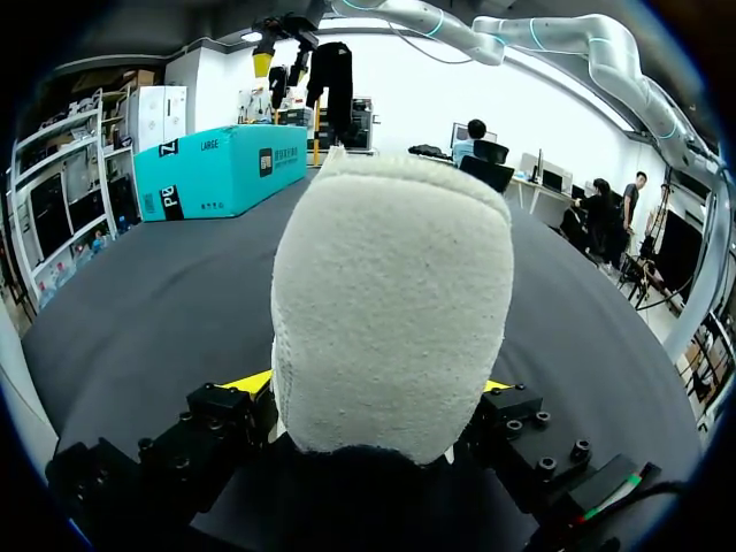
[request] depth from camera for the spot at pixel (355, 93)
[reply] about 7.6 feet
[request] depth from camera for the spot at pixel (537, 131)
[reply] about 7.6 feet
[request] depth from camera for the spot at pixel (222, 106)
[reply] about 7.5 feet
